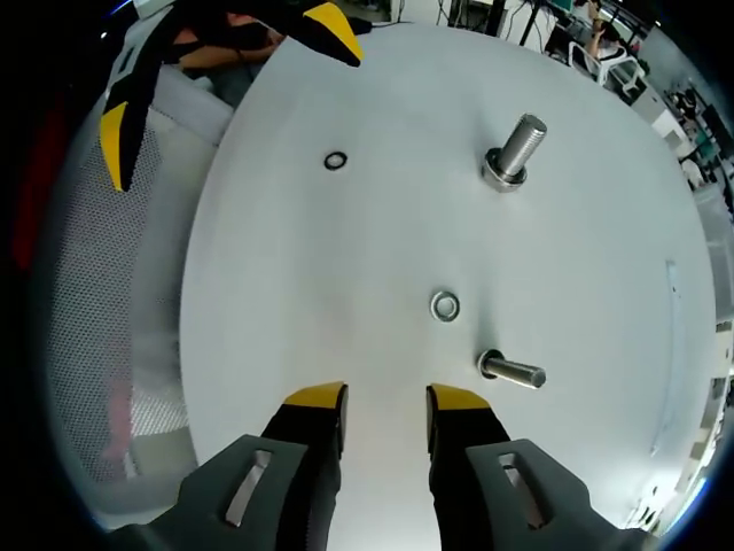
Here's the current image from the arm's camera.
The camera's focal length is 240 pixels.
farthest of the point at (224, 116) and the point at (496, 324) ... The point at (224, 116)
closest between the point at (233, 395) and the point at (293, 404) ... The point at (293, 404)
estimated depth of the point at (260, 401) ... 14.0 cm
the point at (373, 417) observed depth ... 13.6 cm
estimated depth of the point at (379, 374) ... 14.2 cm
3D dist the point at (224, 116) to the point at (233, 395) ... 28.8 cm
